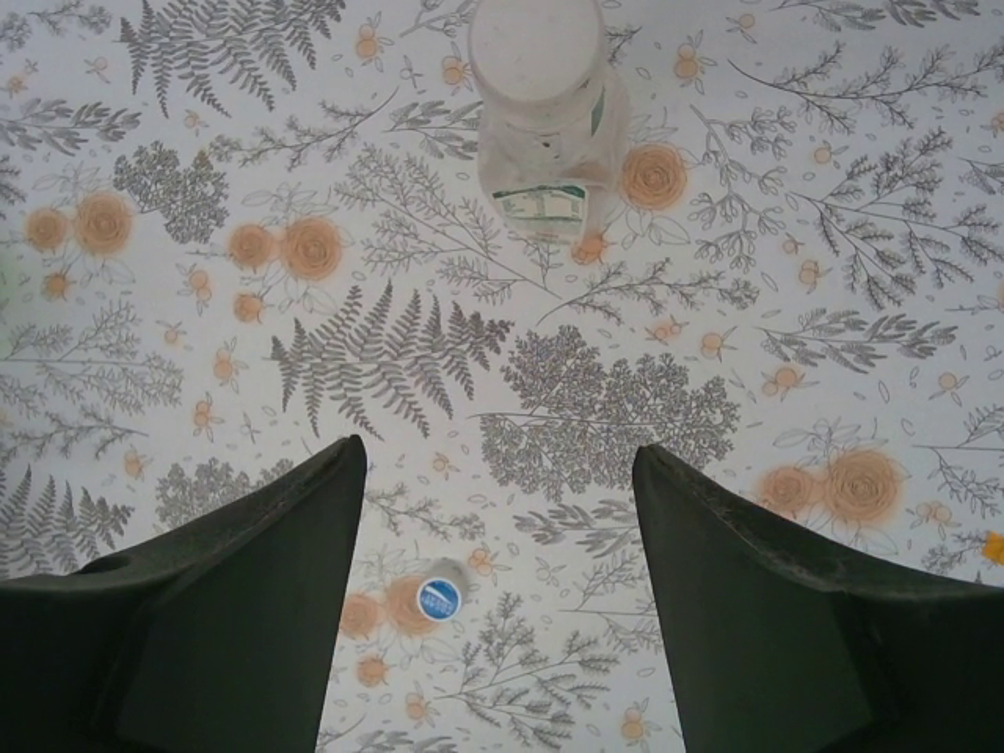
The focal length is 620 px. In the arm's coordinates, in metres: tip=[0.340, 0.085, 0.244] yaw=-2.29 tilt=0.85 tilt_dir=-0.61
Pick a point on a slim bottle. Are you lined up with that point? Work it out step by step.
Slim bottle: pixel (556, 113)
Spot straight below the gripper: (552, 396)
Gap right in the picture ≈ 0.012 m
Gap up in the picture ≈ 0.096 m
Picture right, in the arm's axes = (cos(yaw), sin(yaw)) = (cos(-2.29), sin(-2.29)) = (-0.659, -0.752)
Picture up, in the arm's axes = (-sin(yaw), cos(yaw)) = (0.752, -0.659)
Move = gap right · picture right + gap up · picture up = 0.012 · (-0.659, -0.752) + 0.096 · (0.752, -0.659) = (0.064, -0.072) m
New position = tip + move = (0.340, 0.085) + (0.064, -0.072) = (0.404, 0.013) m
Length of the move = √(0.064² + (-0.072)²) = 0.096 m
Lined up (within 0.02 m)? 0.096 ≥ 0.02, so no
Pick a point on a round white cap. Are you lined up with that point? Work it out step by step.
Round white cap: pixel (535, 47)
Spot straight below the gripper: (552, 396)
Gap right in the picture ≈ 0.007 m, after correcting for the viewing angle (in raw pixels, the point is left of the landing spot)
Gap up in the picture ≈ 0.109 m
Picture right, in the arm's axes = (cos(yaw), sin(yaw)) = (cos(-2.29), sin(-2.29)) = (-0.659, -0.752)
Picture up, in the arm's axes = (-sin(yaw), cos(yaw)) = (0.752, -0.659)
Move = gap right · picture right + gap up · picture up = 0.007 · (-0.659, -0.752) + 0.109 · (0.752, -0.659) = (0.077, -0.077) m
New position = tip + move = (0.340, 0.085) + (0.077, -0.077) = (0.417, 0.008) m
Length of the move = √(0.077² + (-0.077)²) = 0.109 m
Lined up (within 0.02 m)? 0.109 ≥ 0.02, so no
